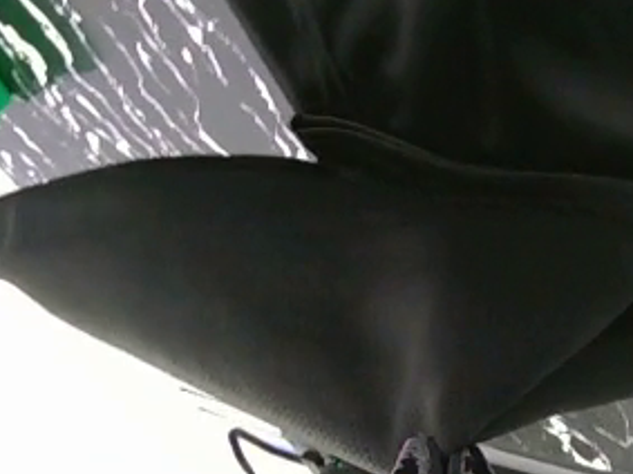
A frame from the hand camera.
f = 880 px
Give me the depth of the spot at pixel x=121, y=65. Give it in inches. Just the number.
19
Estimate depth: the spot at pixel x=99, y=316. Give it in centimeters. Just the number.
28
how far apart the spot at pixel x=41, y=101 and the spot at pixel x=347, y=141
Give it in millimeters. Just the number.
355
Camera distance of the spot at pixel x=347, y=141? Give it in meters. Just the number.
0.30
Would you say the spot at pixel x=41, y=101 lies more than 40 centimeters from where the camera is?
Yes
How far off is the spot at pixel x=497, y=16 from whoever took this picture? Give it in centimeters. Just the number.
25
